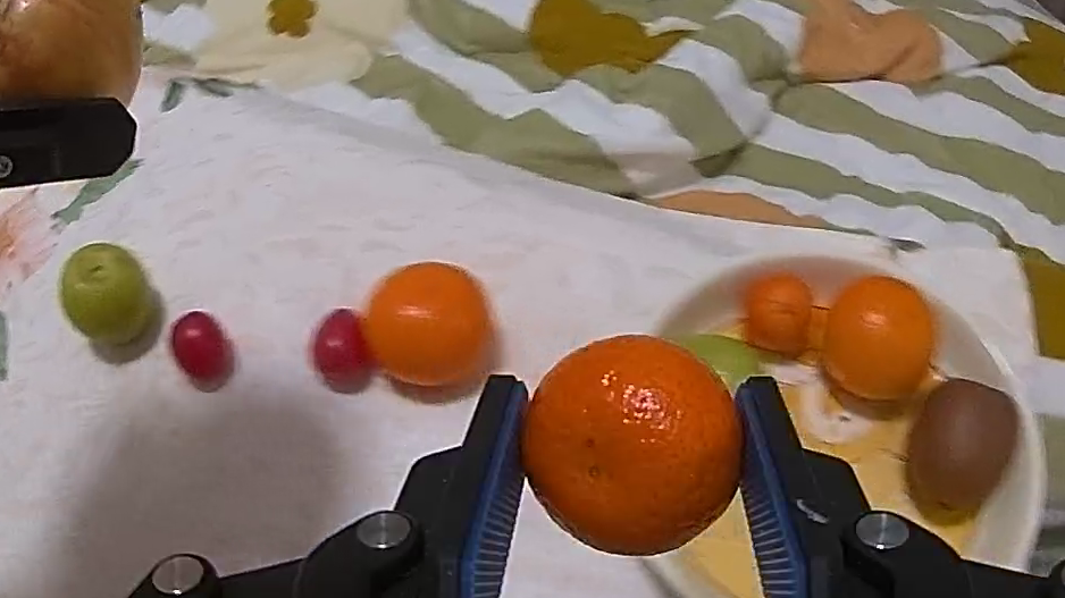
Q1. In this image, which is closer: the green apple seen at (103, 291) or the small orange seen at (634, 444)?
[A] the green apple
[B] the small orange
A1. [B] the small orange

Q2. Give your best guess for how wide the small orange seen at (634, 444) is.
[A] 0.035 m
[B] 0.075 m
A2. [A] 0.035 m

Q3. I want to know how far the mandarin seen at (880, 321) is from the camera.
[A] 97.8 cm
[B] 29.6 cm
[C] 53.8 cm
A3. [B] 29.6 cm

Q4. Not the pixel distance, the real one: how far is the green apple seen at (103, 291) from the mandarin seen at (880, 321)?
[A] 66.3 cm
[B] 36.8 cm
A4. [B] 36.8 cm

